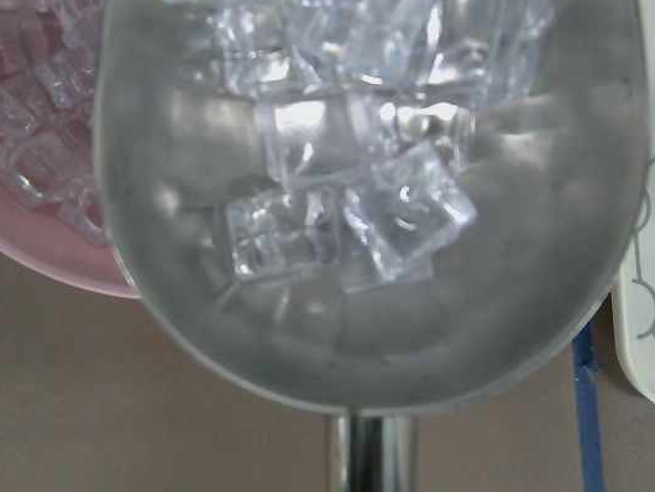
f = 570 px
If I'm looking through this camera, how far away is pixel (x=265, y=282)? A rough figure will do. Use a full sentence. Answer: In camera coordinates, pixel (x=265, y=282) has a depth of 11 cm.
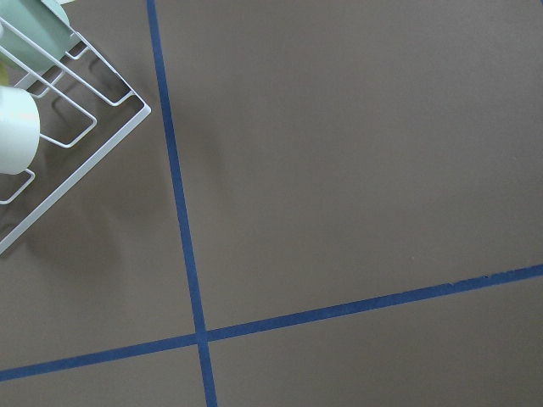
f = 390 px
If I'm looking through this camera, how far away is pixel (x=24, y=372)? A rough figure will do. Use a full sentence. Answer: In camera coordinates, pixel (x=24, y=372) has a depth of 39 cm.
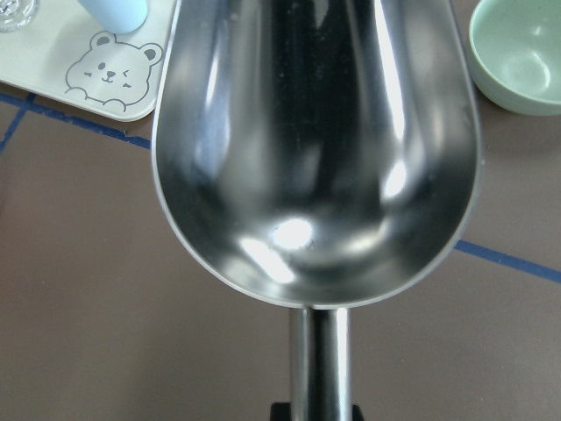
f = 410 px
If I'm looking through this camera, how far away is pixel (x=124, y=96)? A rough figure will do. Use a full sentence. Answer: In camera coordinates, pixel (x=124, y=96) has a depth of 43 cm.
